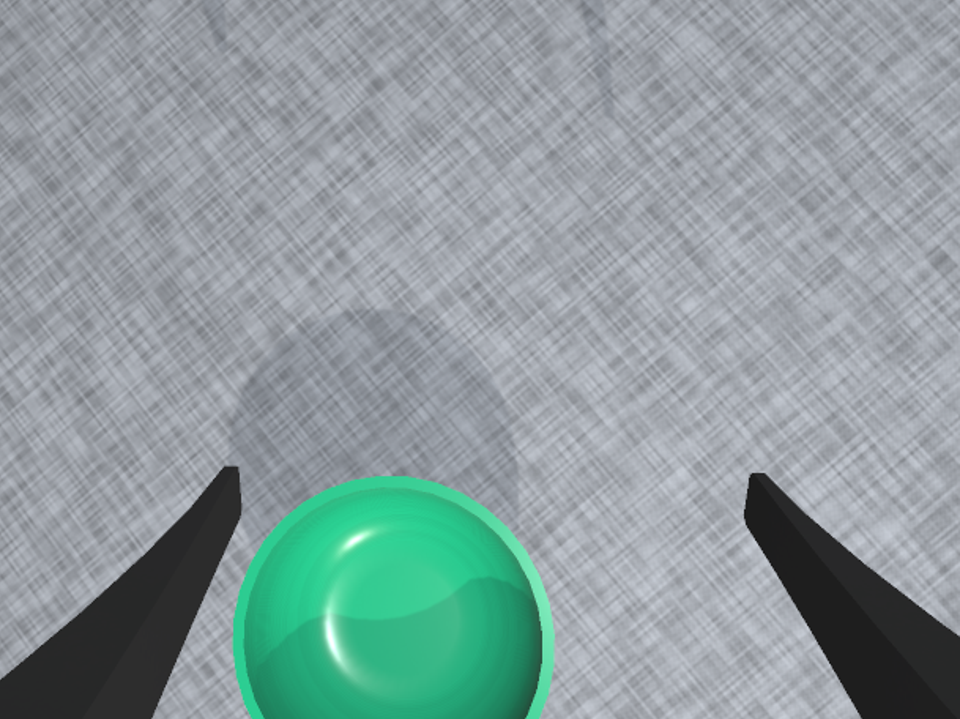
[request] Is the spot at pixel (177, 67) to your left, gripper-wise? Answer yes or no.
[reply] Yes.
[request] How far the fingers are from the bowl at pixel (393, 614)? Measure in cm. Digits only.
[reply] 8
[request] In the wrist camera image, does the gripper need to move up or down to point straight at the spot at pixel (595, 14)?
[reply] up
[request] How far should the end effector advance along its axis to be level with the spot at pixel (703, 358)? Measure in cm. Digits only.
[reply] 7
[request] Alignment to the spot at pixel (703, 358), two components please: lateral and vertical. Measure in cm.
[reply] right: 6, then up: 0
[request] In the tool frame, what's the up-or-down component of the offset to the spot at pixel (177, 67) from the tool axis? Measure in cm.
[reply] up: 8
